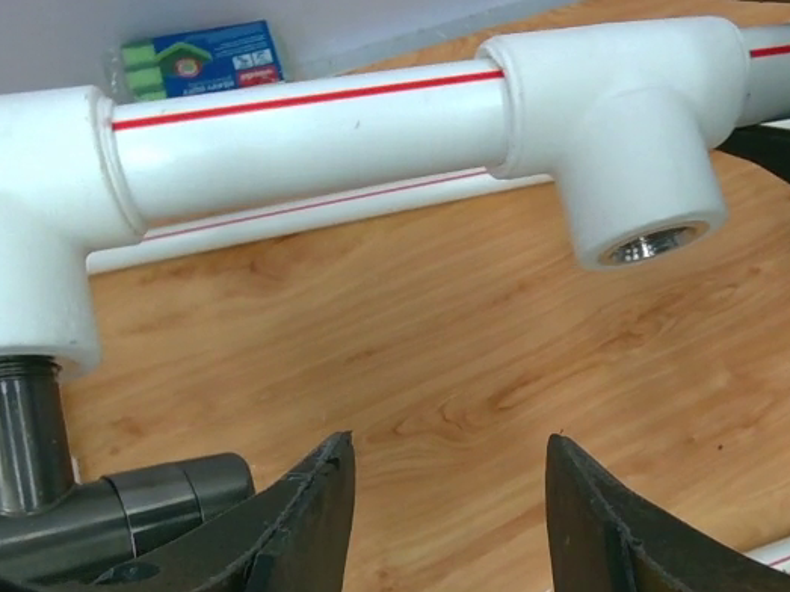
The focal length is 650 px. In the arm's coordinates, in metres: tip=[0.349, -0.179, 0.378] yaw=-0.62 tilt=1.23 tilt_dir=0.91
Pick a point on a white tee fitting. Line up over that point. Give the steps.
White tee fitting: at (624, 89)
Spot straight below the gripper: (393, 553)
Error right in the picture ≈ 0.037 m
Error up in the picture ≈ 0.078 m
Picture right, in the arm's axes = (cos(yaw), sin(yaw)) = (cos(-0.62), sin(-0.62)) = (0.814, -0.581)
Picture up, in the arm's axes = (-sin(yaw), cos(yaw)) = (0.581, 0.814)
Move = error right × picture right + error up × picture up = 0.037 × (0.814, -0.581) + 0.078 × (0.581, 0.814) = (0.075, 0.042) m
Target = tip + move = (0.349, -0.179) + (0.075, 0.042) = (0.424, -0.137) m
Length of the move = √(0.075² + 0.042²) = 0.086 m
Already lined up (within 0.02 m)? 0.086 ≥ 0.02, so no
